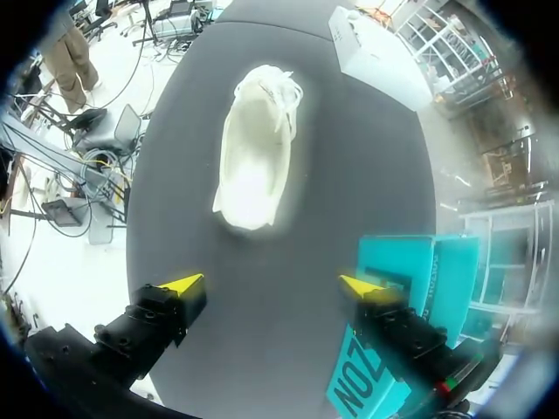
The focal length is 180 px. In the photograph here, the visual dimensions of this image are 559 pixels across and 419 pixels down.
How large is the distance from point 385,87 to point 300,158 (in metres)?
0.370

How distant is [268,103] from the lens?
189 millimetres

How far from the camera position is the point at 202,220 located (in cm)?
26.0

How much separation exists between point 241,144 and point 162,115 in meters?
0.213

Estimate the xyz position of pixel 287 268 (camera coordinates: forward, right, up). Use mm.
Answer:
(276, 22, -88)

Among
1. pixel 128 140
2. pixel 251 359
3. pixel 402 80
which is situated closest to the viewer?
pixel 251 359

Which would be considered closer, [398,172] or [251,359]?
[251,359]

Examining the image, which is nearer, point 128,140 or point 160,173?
point 160,173

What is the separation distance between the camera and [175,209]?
254 millimetres

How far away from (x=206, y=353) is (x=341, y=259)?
0.292m

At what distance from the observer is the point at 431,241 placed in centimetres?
15.6

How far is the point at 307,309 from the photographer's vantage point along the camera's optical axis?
10.86 inches

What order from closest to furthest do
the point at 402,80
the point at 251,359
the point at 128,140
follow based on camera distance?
the point at 251,359, the point at 402,80, the point at 128,140

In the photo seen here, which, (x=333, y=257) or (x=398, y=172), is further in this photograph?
(x=398, y=172)

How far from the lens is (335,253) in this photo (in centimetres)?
29.4

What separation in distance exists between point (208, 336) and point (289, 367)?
16.6 centimetres

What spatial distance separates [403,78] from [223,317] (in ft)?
2.195

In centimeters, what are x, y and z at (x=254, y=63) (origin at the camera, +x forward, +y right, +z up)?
(30.6, -4.1, 32.6)

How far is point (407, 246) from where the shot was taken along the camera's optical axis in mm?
194

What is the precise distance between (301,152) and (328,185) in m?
0.073

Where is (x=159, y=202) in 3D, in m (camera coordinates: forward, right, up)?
(0.249, -0.179, 0.014)

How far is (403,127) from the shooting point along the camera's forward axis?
37.1 centimetres

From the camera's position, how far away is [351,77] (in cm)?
35.4
